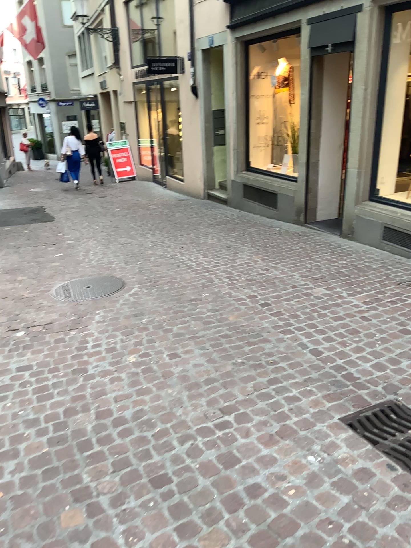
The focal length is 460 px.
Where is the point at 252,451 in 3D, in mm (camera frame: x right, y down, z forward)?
(226, 866, 2148)

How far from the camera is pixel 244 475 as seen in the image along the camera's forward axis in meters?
2.01

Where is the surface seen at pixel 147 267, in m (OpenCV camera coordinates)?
(-0.62, 0.00, 4.97)

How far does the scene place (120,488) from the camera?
1976 mm

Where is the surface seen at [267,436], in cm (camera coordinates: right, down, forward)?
(31, 83, 224)

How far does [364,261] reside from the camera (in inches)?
184

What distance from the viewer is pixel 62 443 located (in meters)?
2.27

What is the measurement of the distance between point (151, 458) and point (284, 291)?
7.49 feet

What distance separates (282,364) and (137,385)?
0.92m

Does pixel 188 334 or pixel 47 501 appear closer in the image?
pixel 47 501

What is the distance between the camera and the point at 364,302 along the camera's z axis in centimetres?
372

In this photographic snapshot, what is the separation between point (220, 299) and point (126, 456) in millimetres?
2013

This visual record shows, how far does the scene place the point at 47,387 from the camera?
275 cm

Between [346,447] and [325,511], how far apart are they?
1.35 feet

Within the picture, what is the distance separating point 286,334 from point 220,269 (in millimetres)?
1600

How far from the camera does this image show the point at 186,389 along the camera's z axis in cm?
267

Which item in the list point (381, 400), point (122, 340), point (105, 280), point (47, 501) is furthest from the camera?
point (105, 280)

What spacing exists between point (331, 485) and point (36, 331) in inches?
97.2

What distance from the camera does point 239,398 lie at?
8.41 ft

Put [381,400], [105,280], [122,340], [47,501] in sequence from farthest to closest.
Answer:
1. [105,280]
2. [122,340]
3. [381,400]
4. [47,501]

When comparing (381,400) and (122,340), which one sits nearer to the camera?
(381,400)

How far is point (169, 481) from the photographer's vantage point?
199 cm
